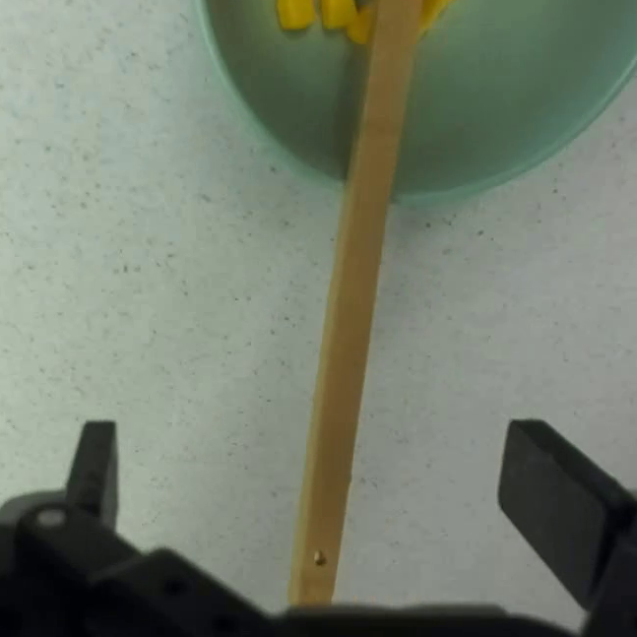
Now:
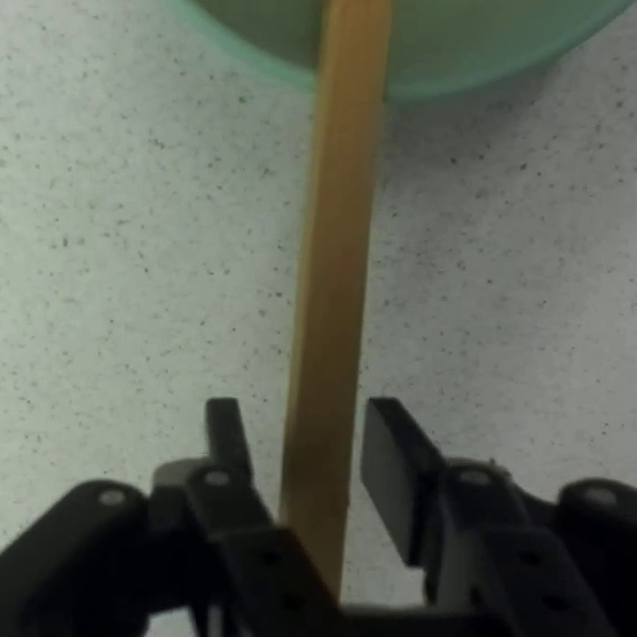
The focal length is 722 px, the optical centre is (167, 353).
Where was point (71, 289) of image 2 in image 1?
[126, 305]
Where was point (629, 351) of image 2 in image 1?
[550, 378]
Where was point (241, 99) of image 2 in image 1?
[272, 169]
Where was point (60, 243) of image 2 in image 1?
[121, 269]
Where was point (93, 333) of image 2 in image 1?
[139, 340]
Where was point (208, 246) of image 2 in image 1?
[235, 278]
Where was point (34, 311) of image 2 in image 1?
[95, 320]
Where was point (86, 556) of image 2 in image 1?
on the gripper
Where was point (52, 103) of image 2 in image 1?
[127, 162]
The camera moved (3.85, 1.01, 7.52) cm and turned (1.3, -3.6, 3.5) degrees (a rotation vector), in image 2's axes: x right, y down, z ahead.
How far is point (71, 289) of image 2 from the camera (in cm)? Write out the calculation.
In image 1: (126, 305)
Lens distortion: small
Corrected for the turn = (126, 305) rotated by (-1.3, 3.6, -3.5) degrees = (169, 323)
Disparity in x = 169 − 71 = 98 px
Pixels from centre = 169 − 167 = 2 px
Depth = (focal length × move right − pixels from centre × move ahead) / disparity = (722 × 3.85 − 2 × 7.52) / 98 = (2779.7 − 15.04) / 98 = 2764.66 / 98 = 28.2 cm
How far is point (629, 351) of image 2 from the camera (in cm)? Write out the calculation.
In image 1: (550, 378)
Lens distortion: small
Corrected for the turn = (550, 378) rotated by (-1.3, 3.6, -3.5) degrees = (612, 370)
Disparity in y = 370 − 351 = 19 px
Pixels from centre = 370 − 353 = 17 px
Depth = (focal length × move down − pixels from centre × move ahead) / disparity = (722 × 1.01 − 17 × 7.52) / 19 = (729.22 − 127.84) / 19 = 601.38 / 19 = 31.7 cm
